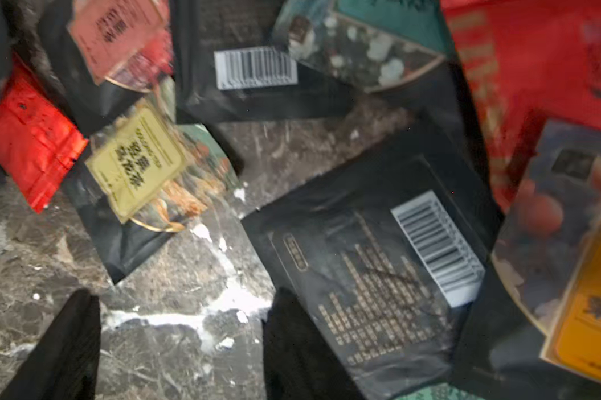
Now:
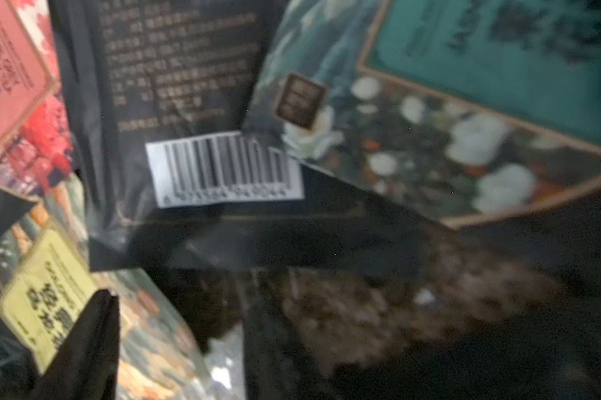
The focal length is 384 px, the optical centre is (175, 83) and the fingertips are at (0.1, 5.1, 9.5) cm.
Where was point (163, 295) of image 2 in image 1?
[211, 145]
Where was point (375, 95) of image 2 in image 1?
[335, 26]
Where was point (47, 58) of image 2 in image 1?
[160, 7]
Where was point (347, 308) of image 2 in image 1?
[315, 144]
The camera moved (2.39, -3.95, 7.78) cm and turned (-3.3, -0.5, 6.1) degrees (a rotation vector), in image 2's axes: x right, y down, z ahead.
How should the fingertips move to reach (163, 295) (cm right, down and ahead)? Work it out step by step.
In image 1: (211, 145)
Lens distortion: small
With the camera's turn undone = (211, 145) rotated by (3.3, 0.5, -6.1) degrees = (219, 118)
Parallax in y = 118 - 295 = -177 px
Pixels from centre = 118 - 83 = 35 px
Depth = (focal length · move down - pixels from centre · move ahead) / parallax = (384 · (-3.95) - 35 · 7.78) / (-177) = (-1516.8 - 272.3) / (-177) = -1789.1 / (-177) = 10.1 cm
Right of the camera ≈ -0.3 cm
Down from the camera ≈ 5.2 cm
Offset = (right, down, depth) - fingertips = (-0.3, 5.2, 10.1) - (0.1, 5.1, 9.5) = (-0.4, 0.1, 0.6) cm
Is that point where the fingertips would close? yes
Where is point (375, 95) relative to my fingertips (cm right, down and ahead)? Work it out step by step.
In image 1: (335, 26)
Lens distortion: small
With the camera's turn undone = (335, 26) rotated by (3.3, 0.5, -6.1) degrees = (333, -14)
Parallax in y = -14 - 95 = -109 px
Pixels from centre = -14 - 83 = -97 px
Depth = (focal length · move down - pixels from centre · move ahead) / parallax = (384 · (-3.95) - (-97) · 7.78) / (-109) = (-1516.8 - (-754.66)) / (-109) = -762.14 / (-109) = 7.0 cm
Right of the camera = (x - centre x) · depth / focal length = (375 - 175) · 7.0 / 384 = 3.6 cm
Down from the camera = (y - centre y) · depth / focal length = (95 - 83) · 7.0 / 384 = 0.2 cm
Offset = (right, down, depth) - fingertips = (3.6, 0.2, 7.0) - (0.1, 5.1, 9.5) = (3.5, -4.9, -2.5) cm
Is that point where the fingertips would close? no
